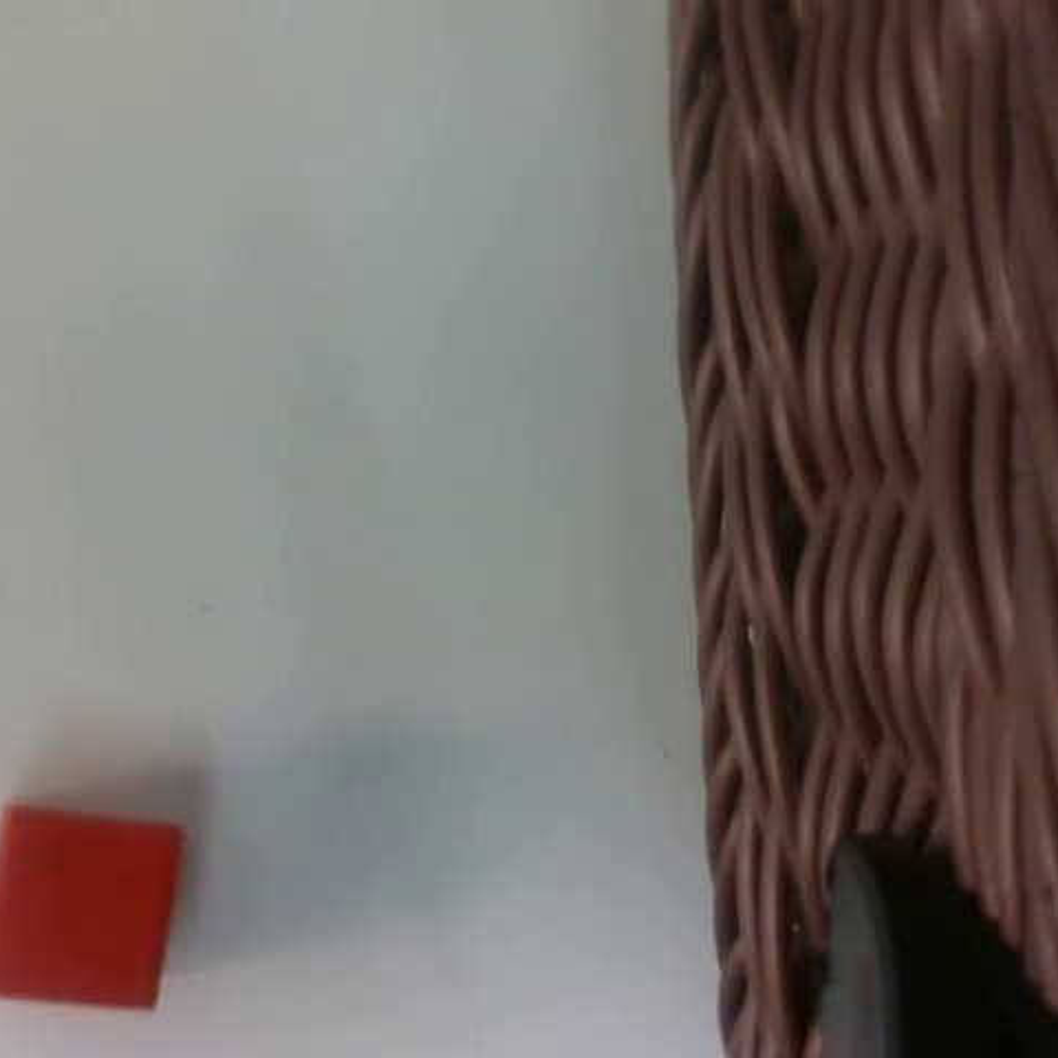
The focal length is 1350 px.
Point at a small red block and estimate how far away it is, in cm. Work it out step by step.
Position in the image: (82, 887)
Edge pixels: (66, 1002), (88, 816)
Apparent size = √((88 - 66)² + (1002 - 816)²) = 187 px
Actual size ≈ 3.0 cm
Distance from the camera = focal length × actual size / apparent size = 1350 × 3.0 / 187 = 21.7 cm
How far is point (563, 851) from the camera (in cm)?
28.7
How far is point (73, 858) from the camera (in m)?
0.226
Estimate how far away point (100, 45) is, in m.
0.280
